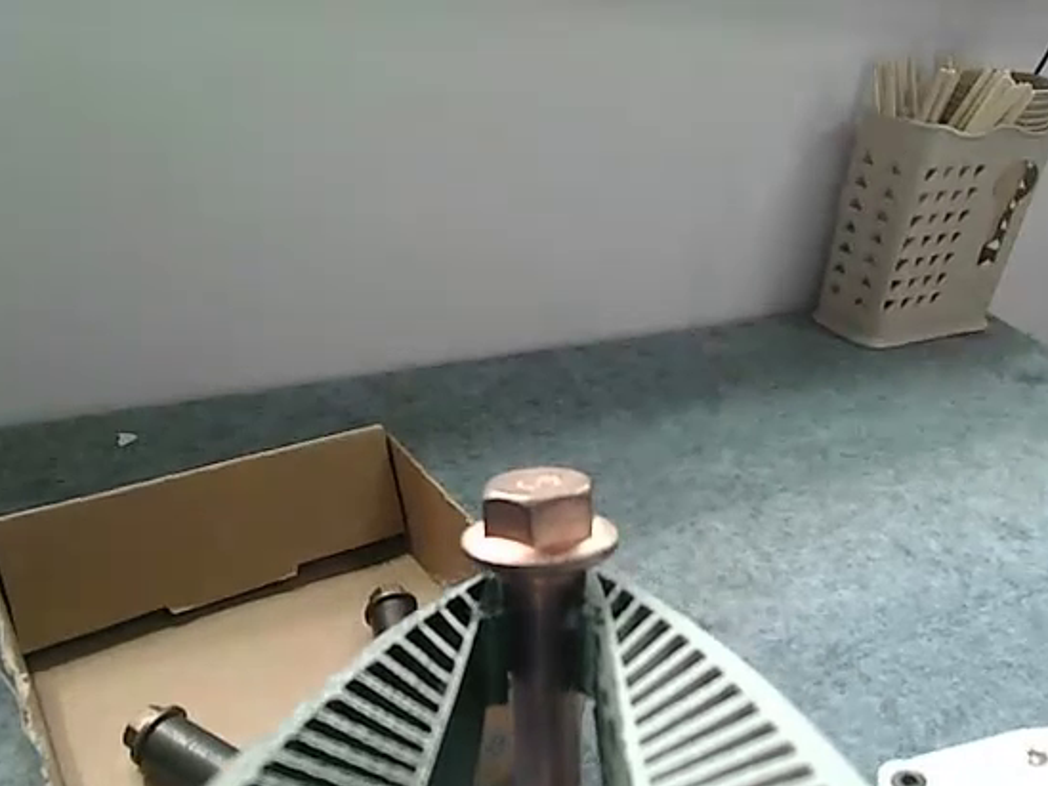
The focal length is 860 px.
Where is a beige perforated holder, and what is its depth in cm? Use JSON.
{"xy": [919, 226], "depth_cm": 60.3}
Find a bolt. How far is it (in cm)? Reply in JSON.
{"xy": [537, 657], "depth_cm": 11.9}
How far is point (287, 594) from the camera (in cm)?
35.7
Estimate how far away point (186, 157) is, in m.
0.425
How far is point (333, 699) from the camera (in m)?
0.098
